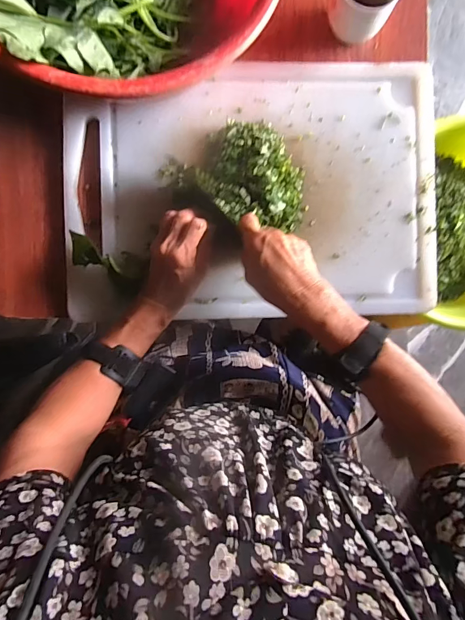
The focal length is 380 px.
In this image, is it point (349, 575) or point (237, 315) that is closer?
point (349, 575)

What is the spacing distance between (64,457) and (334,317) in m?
0.297

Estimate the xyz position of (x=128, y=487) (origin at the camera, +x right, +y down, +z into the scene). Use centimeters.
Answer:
(-7.9, 13.6, 30.3)

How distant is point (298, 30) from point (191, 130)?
0.685 feet

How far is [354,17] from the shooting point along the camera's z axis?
0.456 meters

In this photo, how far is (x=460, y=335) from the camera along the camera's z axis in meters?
1.082

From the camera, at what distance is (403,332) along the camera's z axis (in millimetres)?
1049

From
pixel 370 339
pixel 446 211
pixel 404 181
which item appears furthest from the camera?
pixel 446 211

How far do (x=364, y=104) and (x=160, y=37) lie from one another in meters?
0.268

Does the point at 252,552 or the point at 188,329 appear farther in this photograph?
the point at 188,329

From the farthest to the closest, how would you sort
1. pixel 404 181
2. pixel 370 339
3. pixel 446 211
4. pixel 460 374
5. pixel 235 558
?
pixel 460 374
pixel 446 211
pixel 404 181
pixel 370 339
pixel 235 558

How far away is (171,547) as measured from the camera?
0.229 meters

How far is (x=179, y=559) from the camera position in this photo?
22.1cm

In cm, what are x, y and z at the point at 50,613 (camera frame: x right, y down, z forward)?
(-9.5, 15.9, 21.0)

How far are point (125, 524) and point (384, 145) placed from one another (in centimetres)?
51.9

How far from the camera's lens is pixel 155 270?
0.455 m

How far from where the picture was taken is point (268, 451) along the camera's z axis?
0.341 metres

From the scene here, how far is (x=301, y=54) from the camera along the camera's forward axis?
0.518m

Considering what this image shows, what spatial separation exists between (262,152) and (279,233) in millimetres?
130

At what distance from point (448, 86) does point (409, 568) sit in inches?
48.54

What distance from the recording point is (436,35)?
3.342ft

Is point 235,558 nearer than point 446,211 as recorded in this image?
Yes

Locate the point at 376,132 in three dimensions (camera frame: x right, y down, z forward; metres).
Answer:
(0.197, -0.241, 0.504)
